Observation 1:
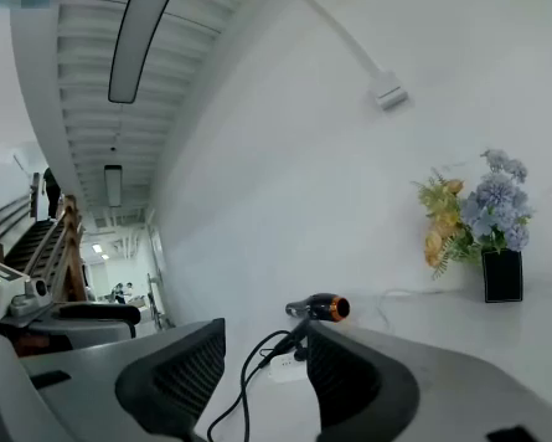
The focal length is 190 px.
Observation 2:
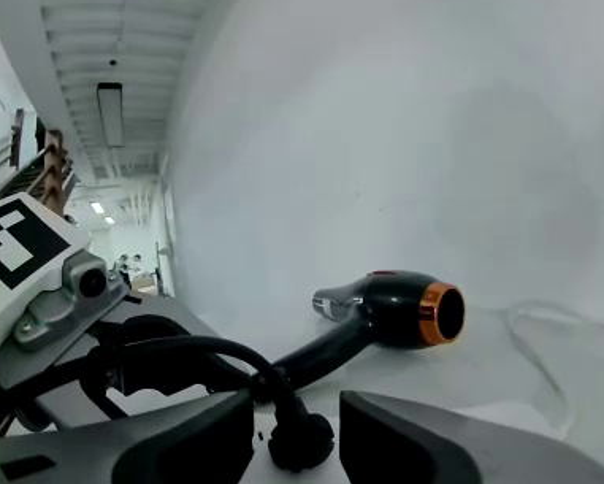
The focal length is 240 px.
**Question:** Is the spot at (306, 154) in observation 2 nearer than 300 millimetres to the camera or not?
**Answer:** nope

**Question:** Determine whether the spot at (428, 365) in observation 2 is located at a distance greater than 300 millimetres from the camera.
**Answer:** nope

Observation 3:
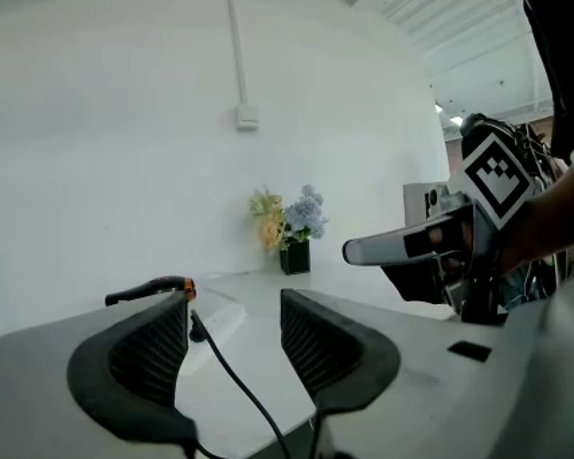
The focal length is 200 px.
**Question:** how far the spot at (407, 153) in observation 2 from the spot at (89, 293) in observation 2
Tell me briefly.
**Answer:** ~496 millimetres

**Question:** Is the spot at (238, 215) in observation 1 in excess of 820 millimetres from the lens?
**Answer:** yep

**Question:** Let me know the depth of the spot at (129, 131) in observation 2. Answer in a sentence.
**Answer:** The spot at (129, 131) in observation 2 sits about 2931 millimetres away.

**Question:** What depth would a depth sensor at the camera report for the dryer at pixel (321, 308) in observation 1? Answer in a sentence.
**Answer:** I'd say 465 millimetres.

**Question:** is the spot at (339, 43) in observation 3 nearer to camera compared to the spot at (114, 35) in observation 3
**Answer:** nope

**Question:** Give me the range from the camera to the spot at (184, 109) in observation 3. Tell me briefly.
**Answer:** Roughly 598 millimetres.

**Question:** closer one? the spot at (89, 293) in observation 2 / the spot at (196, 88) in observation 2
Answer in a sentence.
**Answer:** The spot at (89, 293) in observation 2 sits closer.

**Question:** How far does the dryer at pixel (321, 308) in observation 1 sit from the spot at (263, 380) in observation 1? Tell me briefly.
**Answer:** Estimated: 229 millimetres.

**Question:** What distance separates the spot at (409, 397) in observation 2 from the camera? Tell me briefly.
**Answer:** Close to 172 millimetres.

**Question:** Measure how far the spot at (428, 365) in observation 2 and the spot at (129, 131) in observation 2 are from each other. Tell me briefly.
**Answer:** Roughly 4199 millimetres.

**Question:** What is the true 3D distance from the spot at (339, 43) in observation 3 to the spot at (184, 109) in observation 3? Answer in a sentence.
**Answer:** The distance is about 1097 millimetres.

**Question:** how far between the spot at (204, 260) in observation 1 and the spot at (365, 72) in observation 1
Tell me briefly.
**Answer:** 1621 millimetres or so.

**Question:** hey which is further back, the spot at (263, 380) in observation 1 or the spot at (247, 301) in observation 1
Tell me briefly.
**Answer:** the spot at (247, 301) in observation 1

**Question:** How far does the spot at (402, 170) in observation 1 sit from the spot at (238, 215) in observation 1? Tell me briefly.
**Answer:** Close to 853 millimetres.

